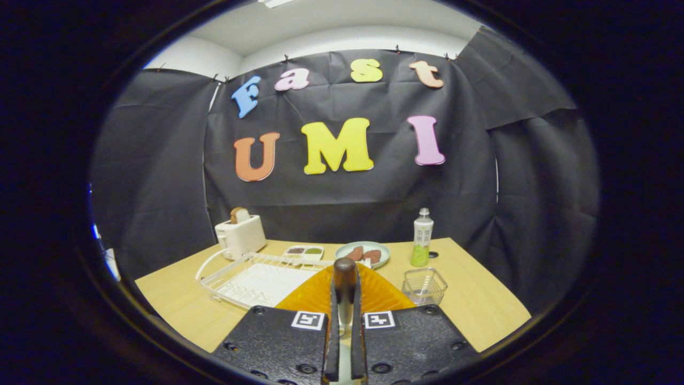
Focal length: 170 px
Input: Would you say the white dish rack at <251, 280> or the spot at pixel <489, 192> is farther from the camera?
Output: The spot at pixel <489, 192>.
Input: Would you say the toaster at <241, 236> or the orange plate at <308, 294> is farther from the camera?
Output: The toaster.
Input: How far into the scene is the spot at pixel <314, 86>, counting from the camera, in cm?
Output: 77.8 centimetres.
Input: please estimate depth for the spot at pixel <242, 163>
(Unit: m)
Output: 0.849 metres.
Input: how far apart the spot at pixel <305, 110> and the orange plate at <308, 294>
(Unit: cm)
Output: 95.9 centimetres.
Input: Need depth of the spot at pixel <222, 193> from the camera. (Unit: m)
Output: 0.846 metres.
